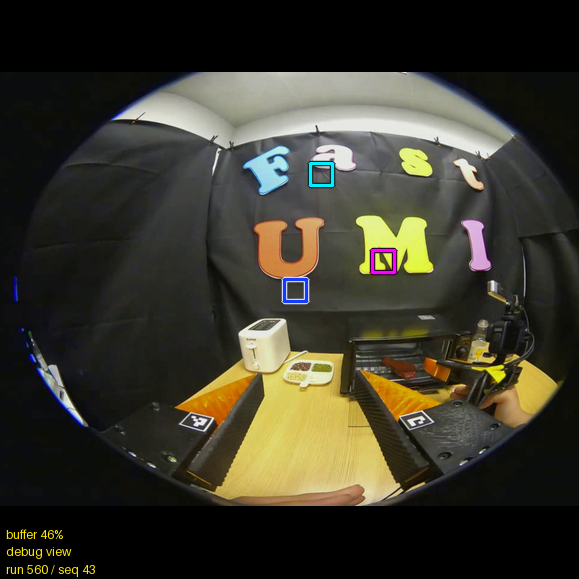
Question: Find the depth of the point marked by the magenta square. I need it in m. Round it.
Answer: 0.72 m

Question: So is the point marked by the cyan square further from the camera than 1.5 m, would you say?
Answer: No

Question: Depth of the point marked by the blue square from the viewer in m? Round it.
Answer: 0.80 m

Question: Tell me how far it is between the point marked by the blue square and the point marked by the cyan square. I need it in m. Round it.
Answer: 0.65 m

